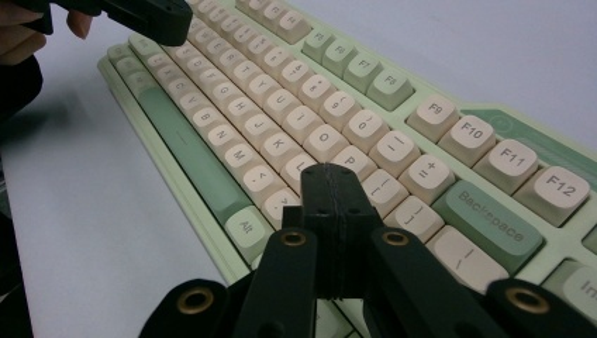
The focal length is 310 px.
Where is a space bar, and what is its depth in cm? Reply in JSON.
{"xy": [224, 197], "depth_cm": 14.8}
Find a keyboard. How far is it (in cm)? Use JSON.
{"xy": [262, 102], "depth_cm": 17.9}
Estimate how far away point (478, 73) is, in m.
0.20
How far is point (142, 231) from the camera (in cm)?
17.7
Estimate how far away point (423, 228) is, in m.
0.12
